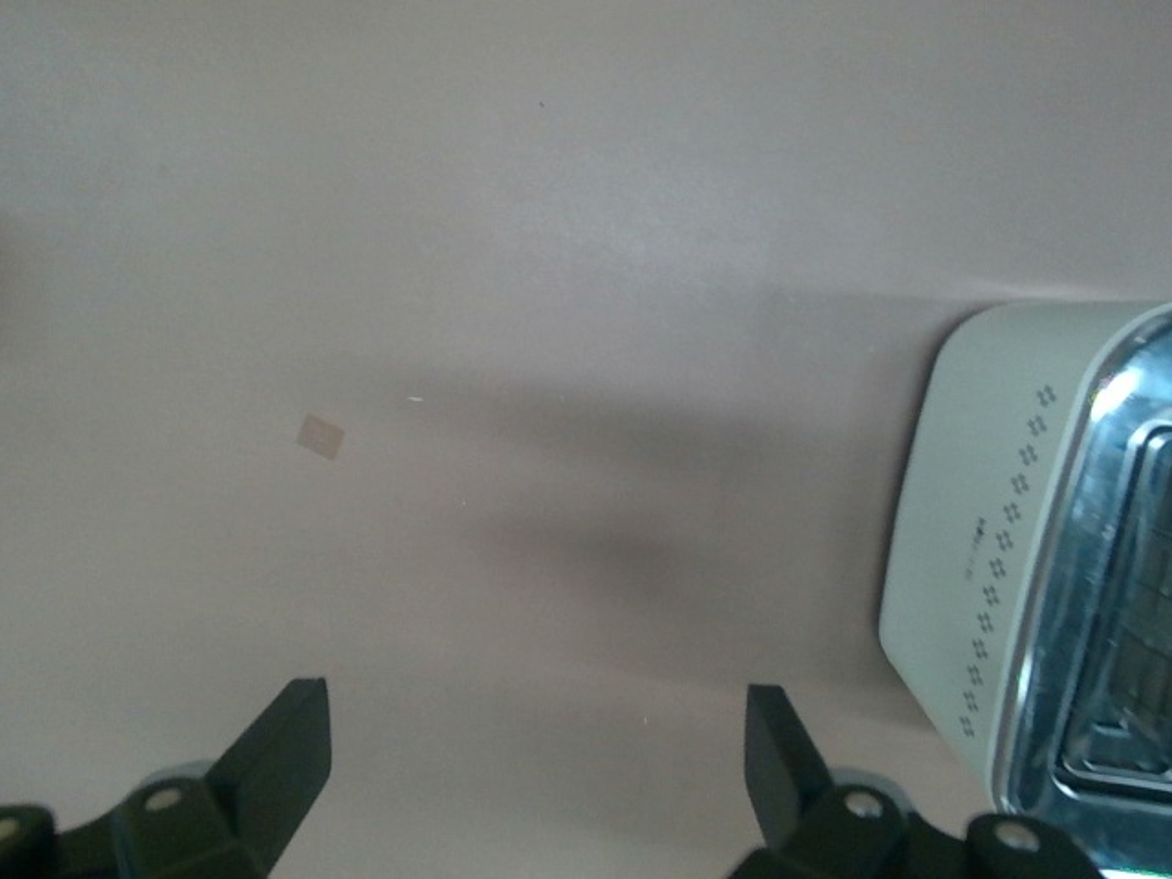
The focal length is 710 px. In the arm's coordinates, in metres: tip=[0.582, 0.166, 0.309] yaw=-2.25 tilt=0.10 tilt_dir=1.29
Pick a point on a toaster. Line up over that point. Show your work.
Toaster: pixel (997, 570)
Spot straight below the gripper: (612, 459)
Error right in the picture ≈ 0.182 m
Error up in the picture ≈ -0.025 m
Picture right, in the arm's axes = (cos(yaw), sin(yaw)) = (cos(-2.25), sin(-2.25)) = (-0.628, -0.778)
Picture up, in the arm's axes = (-sin(yaw), cos(yaw)) = (0.778, -0.628)
Move = error right × picture right + error up × picture up = 0.182 × (-0.628, -0.778) + (-0.025) × (0.778, -0.628) = (-0.134, -0.126) m
New position = tip + move = (0.582, 0.166) + (-0.134, -0.126) = (0.448, 0.040) m
Distance to move = √((-0.134)² + (-0.126)²) = 0.184 m
Already lined up (within 0.02 m)? 0.184 ≥ 0.02, so no
